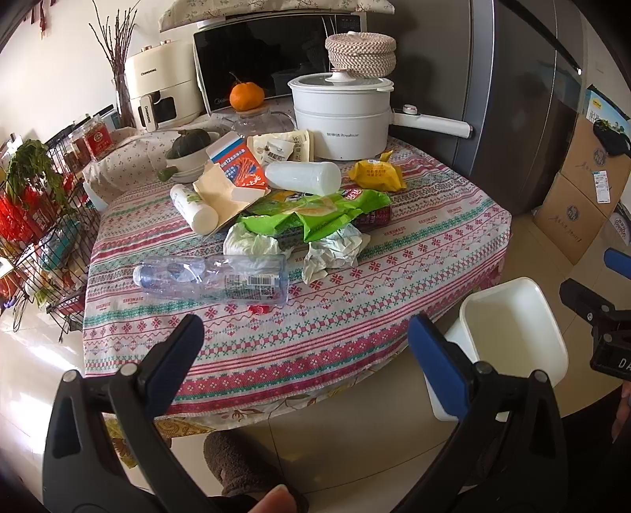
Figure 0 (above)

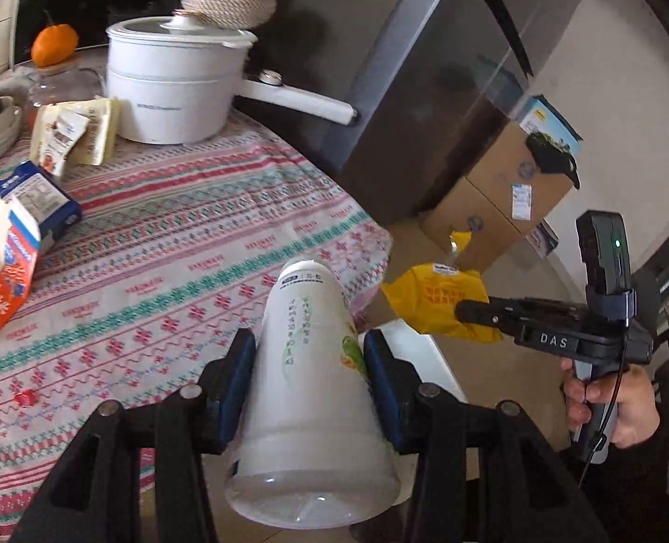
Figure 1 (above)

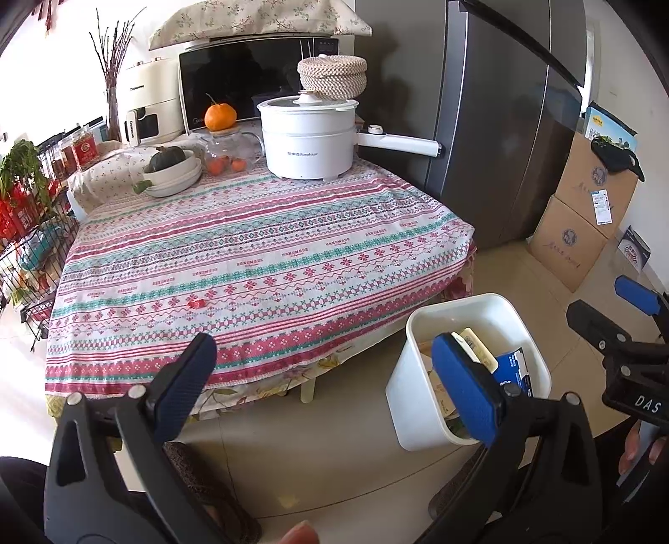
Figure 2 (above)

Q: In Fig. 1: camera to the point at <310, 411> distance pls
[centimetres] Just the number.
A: 7.3
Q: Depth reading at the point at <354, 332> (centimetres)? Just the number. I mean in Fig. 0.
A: 26.3
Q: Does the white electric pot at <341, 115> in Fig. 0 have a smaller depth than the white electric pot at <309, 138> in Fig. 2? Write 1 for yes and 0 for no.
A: 1
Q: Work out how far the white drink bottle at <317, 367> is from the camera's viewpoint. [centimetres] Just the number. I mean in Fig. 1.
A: 8.9
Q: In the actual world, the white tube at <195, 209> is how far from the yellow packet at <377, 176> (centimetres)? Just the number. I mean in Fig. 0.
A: 32.9
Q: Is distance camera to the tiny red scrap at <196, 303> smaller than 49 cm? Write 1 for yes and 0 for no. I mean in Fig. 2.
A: 1
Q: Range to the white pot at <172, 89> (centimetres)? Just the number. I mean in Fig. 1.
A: 26.4
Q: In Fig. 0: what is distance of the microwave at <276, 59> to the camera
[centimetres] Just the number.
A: 48.4
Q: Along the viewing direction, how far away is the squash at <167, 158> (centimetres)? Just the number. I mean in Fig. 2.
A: 51.2
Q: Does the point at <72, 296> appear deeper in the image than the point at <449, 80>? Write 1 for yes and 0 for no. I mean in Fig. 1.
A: 0
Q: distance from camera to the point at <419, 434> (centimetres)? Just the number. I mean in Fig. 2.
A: 33.0
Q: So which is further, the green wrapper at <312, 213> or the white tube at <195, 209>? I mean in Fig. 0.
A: white tube
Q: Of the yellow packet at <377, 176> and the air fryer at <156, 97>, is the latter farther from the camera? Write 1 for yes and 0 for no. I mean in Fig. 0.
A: 1
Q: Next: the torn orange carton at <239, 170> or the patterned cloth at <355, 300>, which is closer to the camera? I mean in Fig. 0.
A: patterned cloth
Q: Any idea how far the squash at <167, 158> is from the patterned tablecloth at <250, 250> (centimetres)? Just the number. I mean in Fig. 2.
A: 37.7
